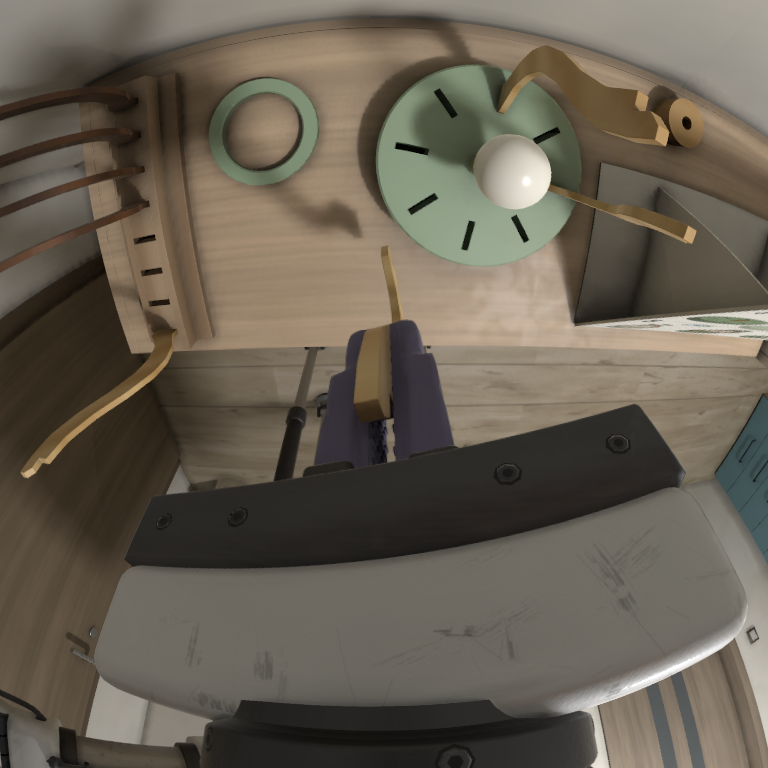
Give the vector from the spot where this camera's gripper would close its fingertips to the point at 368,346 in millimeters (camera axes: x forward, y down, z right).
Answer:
(-44, 5, -6)

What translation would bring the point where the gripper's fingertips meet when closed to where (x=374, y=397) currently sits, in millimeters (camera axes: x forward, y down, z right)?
(-67, 19, -3)

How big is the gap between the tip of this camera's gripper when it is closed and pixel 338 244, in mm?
239

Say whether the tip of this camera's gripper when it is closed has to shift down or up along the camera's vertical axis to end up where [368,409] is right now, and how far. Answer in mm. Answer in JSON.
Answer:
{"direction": "down", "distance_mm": 21}

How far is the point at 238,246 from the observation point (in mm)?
347

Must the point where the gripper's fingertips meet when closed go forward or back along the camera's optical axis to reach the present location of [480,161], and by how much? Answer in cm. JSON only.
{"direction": "forward", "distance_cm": 5.8}

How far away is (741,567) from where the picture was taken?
4.134 ft

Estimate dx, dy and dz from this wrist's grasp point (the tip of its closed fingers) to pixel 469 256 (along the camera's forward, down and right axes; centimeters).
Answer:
(17.2, -10.2, 7.8)

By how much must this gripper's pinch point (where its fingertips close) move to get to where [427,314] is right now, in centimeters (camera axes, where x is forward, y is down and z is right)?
(24.6, -6.0, 4.6)

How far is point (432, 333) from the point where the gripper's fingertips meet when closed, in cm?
26.8

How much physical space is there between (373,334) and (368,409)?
38mm

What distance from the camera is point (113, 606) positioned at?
0.050 meters

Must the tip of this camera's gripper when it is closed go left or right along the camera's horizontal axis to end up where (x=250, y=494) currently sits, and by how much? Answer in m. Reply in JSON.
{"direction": "left", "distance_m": 0.028}

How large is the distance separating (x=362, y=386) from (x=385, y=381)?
14 mm

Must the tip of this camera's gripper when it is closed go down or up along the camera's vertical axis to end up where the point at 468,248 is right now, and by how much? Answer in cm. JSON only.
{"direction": "up", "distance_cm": 10.8}

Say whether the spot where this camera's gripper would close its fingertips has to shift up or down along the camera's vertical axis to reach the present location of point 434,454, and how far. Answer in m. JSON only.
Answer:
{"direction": "down", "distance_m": 0.028}

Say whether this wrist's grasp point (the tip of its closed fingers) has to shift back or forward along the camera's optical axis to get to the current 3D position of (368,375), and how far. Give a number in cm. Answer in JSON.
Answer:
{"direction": "back", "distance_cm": 5.9}

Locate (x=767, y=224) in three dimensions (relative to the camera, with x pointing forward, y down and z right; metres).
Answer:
(0.292, -0.229, 0.550)

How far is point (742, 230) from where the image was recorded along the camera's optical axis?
1.004 ft
